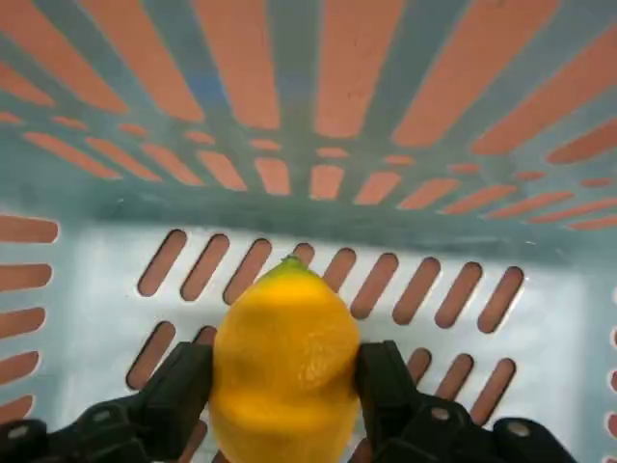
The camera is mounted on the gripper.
Prompt: In this picture, how far from the camera is the yellow fruit at (284, 371)?
Response: 12.3 centimeters

Prompt: Looking at this photo, is the point at (93, 414) or the point at (2, 177) farther from where the picture was taken?
Response: the point at (2, 177)

Prompt: For this image, determine the depth of the point at (84, 369).
Response: 18.4 centimeters

Prompt: Which of these two is further from the camera: the point at (501, 177), the point at (316, 218)?
Response: the point at (316, 218)

Prompt: Is the separation between the point at (177, 140) and the camera under 7 centimeters?
Response: no

Prompt: What's the range from the camera to the point at (52, 446)?
Response: 8.4 centimeters

Prompt: Quick check: how far is the point at (177, 140) from the yellow fruit at (284, 371)?
Response: 8.2 centimeters

Prompt: For the log: distance between the point at (52, 446) and the point at (84, 369)?
Response: 11.5 centimeters

